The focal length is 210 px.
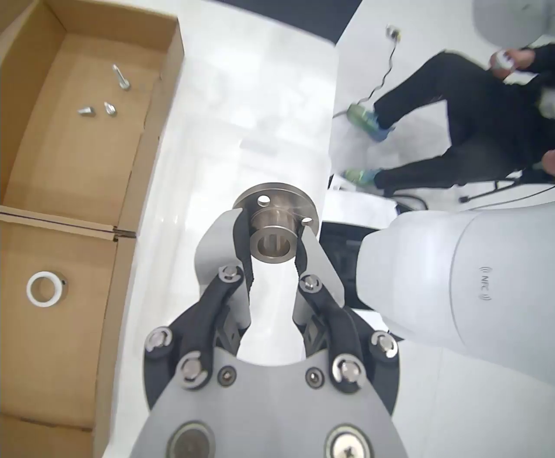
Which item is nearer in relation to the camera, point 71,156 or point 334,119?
point 71,156

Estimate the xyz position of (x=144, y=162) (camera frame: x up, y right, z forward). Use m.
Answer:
(0.096, -0.173, 0.279)

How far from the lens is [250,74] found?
0.367m

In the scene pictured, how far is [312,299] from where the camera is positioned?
0.083 metres

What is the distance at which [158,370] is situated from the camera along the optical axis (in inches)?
2.53

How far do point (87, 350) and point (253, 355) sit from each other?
0.796 ft

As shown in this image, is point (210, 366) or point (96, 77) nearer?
point (210, 366)

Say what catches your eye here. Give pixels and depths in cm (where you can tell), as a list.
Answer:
- metal flanged hub (278,203): 12.1 cm
- white ring (44,289)

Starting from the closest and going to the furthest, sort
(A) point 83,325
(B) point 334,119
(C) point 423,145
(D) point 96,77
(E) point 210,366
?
(E) point 210,366, (A) point 83,325, (D) point 96,77, (B) point 334,119, (C) point 423,145

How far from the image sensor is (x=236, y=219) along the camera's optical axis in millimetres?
111

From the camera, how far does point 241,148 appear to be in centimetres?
35.3

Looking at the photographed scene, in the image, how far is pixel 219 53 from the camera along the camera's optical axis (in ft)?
1.171

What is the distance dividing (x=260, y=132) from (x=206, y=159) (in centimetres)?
10.8

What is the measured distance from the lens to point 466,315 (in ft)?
0.779

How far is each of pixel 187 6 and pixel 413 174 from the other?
0.991 m

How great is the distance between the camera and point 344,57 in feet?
4.213

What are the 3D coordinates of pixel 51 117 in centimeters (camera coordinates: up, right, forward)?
(17.7, -33.9, 29.0)

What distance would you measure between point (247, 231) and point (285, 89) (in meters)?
0.374
